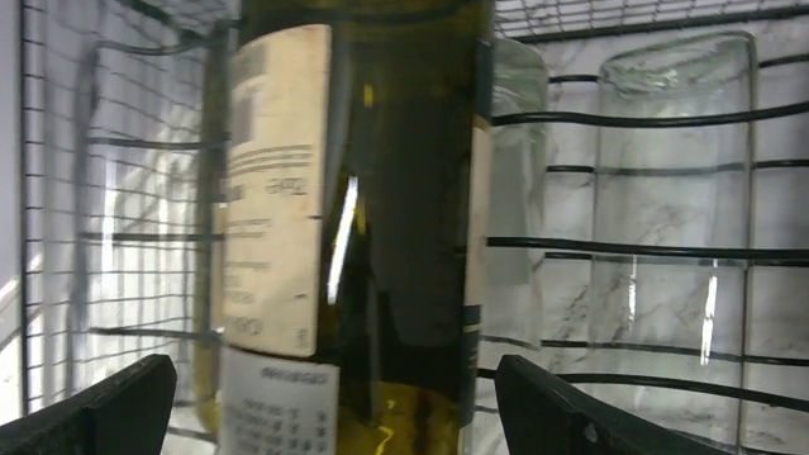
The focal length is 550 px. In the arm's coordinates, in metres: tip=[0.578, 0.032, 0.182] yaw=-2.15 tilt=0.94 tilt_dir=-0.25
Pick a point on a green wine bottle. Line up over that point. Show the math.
Green wine bottle: at (362, 307)
Spot straight below the gripper: (336, 368)
Error right in the picture ~ 0.015 m
Error up in the picture ~ 0.017 m
Picture right, in the arm's axes = (cos(yaw), sin(yaw)) = (cos(-2.15), sin(-2.15)) = (-0.547, -0.837)
Picture up, in the arm's axes = (-sin(yaw), cos(yaw)) = (0.837, -0.547)
Move = error right * picture right + error up * picture up = 0.015 * (-0.547, -0.837) + 0.017 * (0.837, -0.547) = (0.006, -0.022) m
New position = tip + move = (0.578, 0.032) + (0.006, -0.022) = (0.584, 0.010) m
Length of the move = sqrt(0.006**2 + (-0.022)**2) = 0.023 m
Already lined up (within 0.02 m)? 0.023 >= 0.02, so no
